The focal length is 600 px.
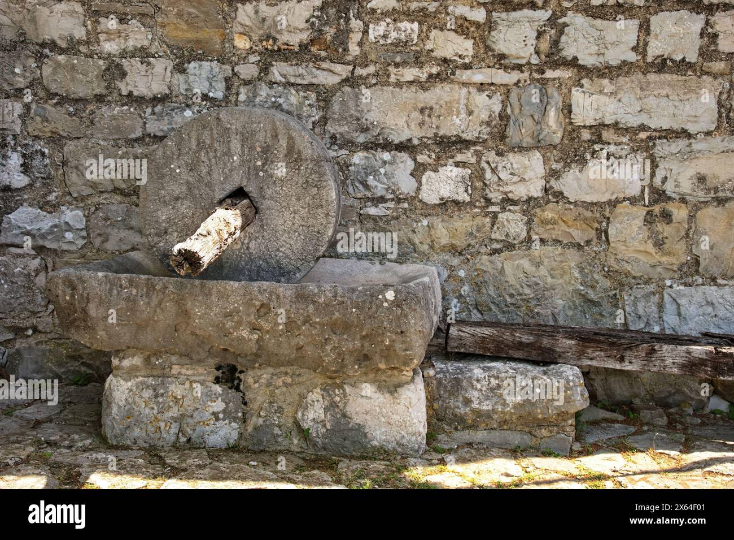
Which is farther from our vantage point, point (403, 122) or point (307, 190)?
point (403, 122)

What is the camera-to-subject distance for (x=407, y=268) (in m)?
3.01

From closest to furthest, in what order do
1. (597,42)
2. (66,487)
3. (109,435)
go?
(66,487)
(109,435)
(597,42)

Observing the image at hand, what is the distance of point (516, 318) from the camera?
3.27 metres

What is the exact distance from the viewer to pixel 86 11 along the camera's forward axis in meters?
3.17

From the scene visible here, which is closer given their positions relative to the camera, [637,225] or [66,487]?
[66,487]

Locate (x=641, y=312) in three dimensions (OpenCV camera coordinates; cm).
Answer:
(147, 23, 321)

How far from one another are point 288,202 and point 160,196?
0.57 metres

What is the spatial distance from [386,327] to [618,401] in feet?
5.34

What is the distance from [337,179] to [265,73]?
92cm

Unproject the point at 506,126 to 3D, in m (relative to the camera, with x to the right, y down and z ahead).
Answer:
(0.74, -0.76, 3.19)

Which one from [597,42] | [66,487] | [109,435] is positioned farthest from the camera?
[597,42]

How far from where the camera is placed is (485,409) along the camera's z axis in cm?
260

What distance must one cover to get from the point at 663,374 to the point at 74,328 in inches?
112

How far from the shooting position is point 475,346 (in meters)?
2.76

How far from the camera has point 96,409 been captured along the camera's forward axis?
2.86 m

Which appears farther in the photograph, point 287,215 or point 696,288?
point 696,288

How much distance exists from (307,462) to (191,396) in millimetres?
548

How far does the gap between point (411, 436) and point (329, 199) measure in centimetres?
105

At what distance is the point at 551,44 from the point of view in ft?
10.3

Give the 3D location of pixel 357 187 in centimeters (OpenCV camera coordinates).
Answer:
(-5, -45, 325)

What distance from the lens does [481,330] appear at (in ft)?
9.09

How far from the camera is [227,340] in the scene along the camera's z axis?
2326mm
